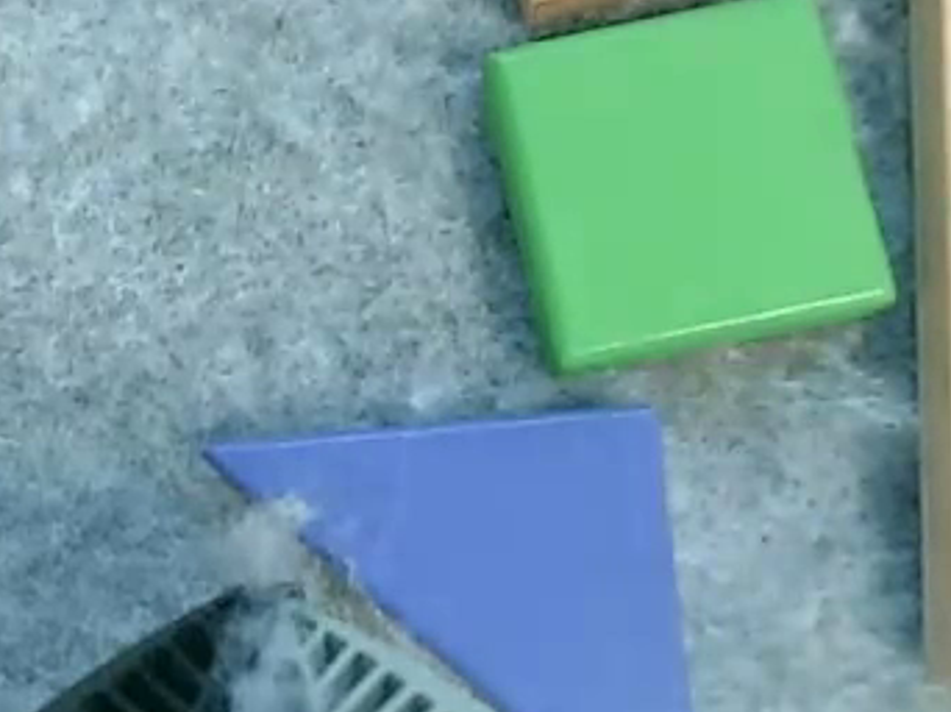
right or left: where does the dark blue triangle at [513, 538] have to go to get to the green square at [685, 182]? Answer: right
If the robot picked up the green square at [685, 182], which way would it have to carry it in the image to reach the dark blue triangle at [513, 538], down or up? Answer: down
Is the green square at [685, 182] narrow enough for the jaws at an opening of 7.9 cm? Answer: Yes
